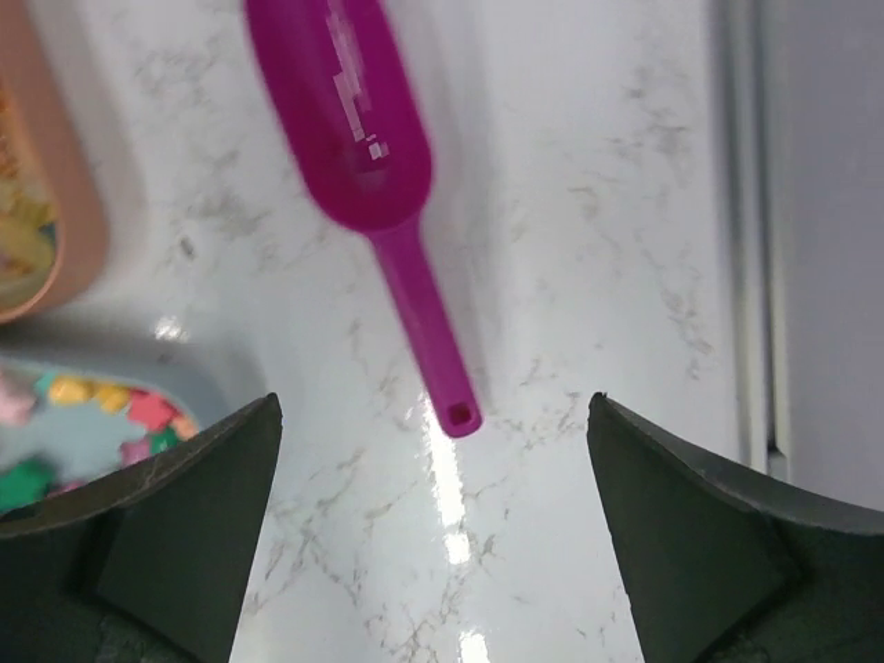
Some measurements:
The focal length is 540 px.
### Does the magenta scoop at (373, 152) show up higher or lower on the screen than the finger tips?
Higher.

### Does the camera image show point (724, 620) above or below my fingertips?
Below.

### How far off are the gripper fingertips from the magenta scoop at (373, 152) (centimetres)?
14.9 cm.

